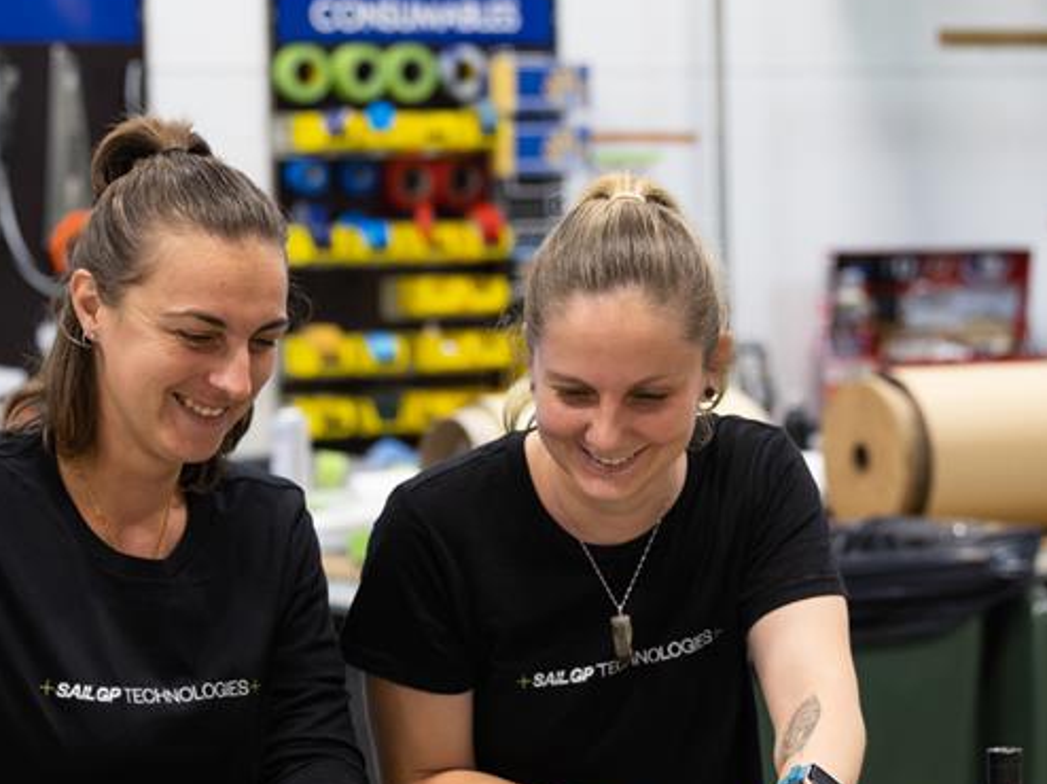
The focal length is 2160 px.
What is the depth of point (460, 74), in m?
6.180
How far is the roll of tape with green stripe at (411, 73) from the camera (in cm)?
615.6
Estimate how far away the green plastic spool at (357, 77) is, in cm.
610.9
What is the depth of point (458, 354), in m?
6.244
